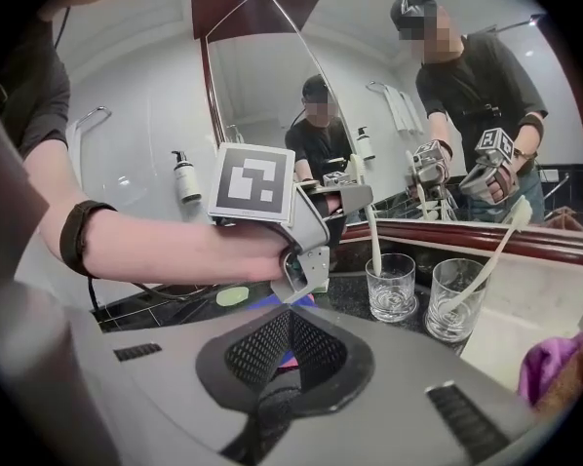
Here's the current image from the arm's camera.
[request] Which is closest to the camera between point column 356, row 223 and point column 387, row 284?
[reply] point column 387, row 284
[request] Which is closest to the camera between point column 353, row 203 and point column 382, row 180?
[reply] point column 353, row 203
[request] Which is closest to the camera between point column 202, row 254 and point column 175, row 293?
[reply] point column 202, row 254
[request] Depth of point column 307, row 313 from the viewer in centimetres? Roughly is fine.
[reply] 10cm
